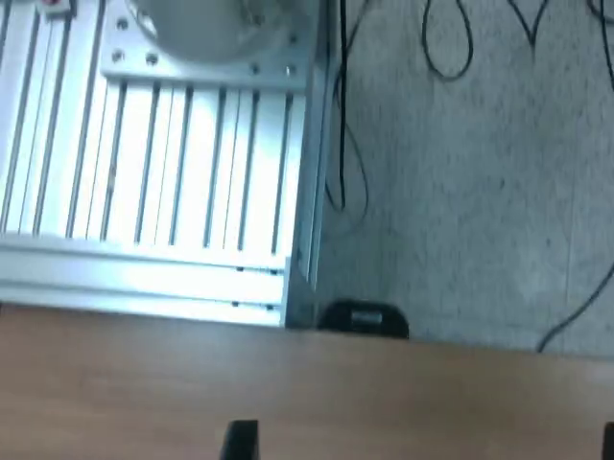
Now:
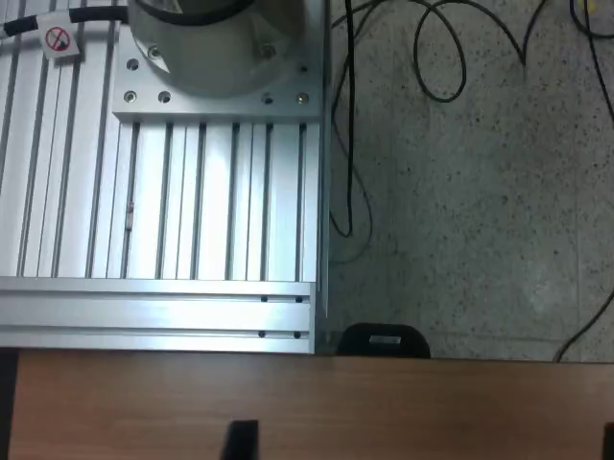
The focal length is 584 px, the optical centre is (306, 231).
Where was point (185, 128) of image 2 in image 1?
[172, 92]
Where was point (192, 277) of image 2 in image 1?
[170, 243]
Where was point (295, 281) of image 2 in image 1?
[272, 253]
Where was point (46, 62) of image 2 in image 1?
[38, 16]
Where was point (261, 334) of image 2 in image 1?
[234, 305]
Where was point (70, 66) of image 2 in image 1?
[61, 22]
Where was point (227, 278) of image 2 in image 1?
[205, 246]
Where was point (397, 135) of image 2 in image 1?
[400, 112]
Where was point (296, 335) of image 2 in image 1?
[269, 308]
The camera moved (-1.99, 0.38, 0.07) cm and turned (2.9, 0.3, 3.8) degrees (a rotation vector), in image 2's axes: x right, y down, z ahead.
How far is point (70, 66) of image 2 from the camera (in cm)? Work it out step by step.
Match in image 1: (61, 22)
Lens distortion: small
Corrected for the turn = (61, 22) rotated by (-2.9, -0.3, -3.8) degrees = (49, 71)
Disparity in x = 49 - 70 = -21 px
Pixels from centre = 49 - 306 = -257 px
Depth = (focal length * move right - pixels from centre * move ahead) / disparity = (584 * (-1.99) - (-257) * 0.07) / (-21) = (-1162.16 - (-17.99)) / (-21) = -1144.17 / (-21) = 54.5 cm
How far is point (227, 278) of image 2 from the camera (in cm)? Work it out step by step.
Match in image 1: (205, 246)
Lens distortion: small
Corrected for the turn = (205, 246) rotated by (-2.9, -0.3, -3.8) degrees = (204, 282)
Disparity in x = 204 - 227 = -23 px
Pixels from centre = 204 - 306 = -102 px
Depth = (focal length * move right - pixels from centre * move ahead) / disparity = (584 * (-1.99) - (-102) * 0.07) / (-23) = (-1162.16 - (-7.14)) / (-23) = -1155.02 / (-23) = 50.2 cm
